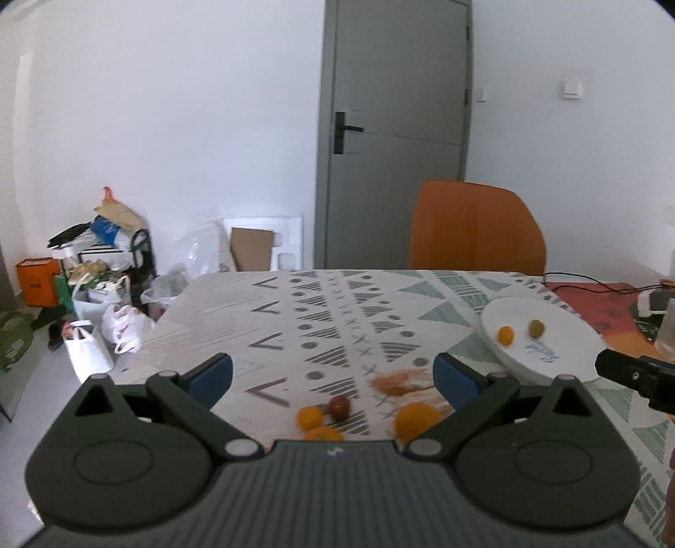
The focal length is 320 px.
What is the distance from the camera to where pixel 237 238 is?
5.602 feet

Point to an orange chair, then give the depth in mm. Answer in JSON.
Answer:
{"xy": [476, 229], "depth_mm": 881}

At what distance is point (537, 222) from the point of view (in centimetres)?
115.8

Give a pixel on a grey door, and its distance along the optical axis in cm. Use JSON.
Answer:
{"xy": [396, 126], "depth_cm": 158.7}

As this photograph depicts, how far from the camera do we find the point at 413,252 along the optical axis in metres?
0.789

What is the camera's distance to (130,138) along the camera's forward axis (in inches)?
55.60

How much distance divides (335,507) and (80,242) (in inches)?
80.95

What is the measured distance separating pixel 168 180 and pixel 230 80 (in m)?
0.670

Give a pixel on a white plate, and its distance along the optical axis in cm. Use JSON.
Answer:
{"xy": [561, 337], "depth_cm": 38.9}

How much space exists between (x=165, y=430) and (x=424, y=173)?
6.165 ft

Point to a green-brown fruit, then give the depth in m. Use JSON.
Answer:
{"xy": [537, 328], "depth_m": 0.387}

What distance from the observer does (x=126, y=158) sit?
1.458 meters

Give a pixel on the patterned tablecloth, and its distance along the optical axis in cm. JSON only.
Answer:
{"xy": [295, 320], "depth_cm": 43.3}

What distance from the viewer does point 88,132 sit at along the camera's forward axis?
132.7 cm

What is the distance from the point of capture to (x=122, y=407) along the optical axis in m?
0.064

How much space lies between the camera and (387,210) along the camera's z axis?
1786 millimetres

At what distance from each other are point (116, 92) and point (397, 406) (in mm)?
2093

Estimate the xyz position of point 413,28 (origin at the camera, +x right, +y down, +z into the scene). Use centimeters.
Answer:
(44.8, -146.4, 132.9)

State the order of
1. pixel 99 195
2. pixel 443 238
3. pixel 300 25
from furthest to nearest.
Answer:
pixel 99 195, pixel 300 25, pixel 443 238

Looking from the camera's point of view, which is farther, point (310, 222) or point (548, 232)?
point (310, 222)

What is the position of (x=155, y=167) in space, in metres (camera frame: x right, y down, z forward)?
(-1.039, -0.662, 1.518)

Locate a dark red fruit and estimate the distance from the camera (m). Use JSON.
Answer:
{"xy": [339, 406], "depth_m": 0.274}

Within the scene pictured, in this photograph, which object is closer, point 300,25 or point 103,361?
point 103,361
